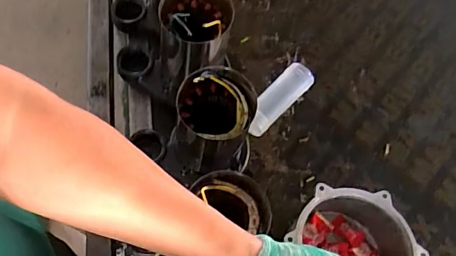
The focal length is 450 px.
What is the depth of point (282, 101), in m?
0.665
